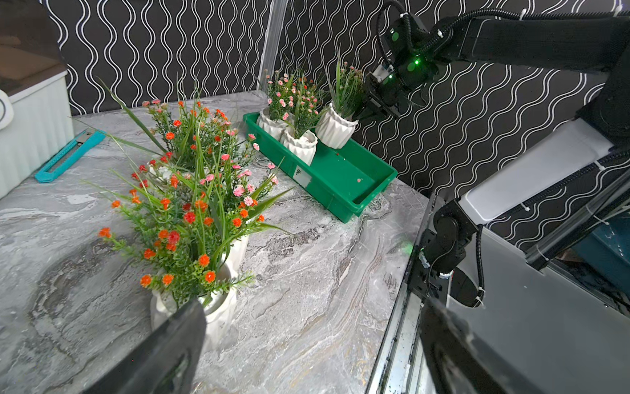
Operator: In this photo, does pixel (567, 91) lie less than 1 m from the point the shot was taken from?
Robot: yes
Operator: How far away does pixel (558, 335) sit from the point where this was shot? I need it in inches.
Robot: approximately 20.5 in
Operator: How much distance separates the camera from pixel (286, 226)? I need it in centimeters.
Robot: approximately 47.9 cm
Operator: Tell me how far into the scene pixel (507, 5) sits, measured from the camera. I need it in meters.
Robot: approximately 0.511 m
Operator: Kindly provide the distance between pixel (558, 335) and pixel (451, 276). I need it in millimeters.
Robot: approximately 236 mm
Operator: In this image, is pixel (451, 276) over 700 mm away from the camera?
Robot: no
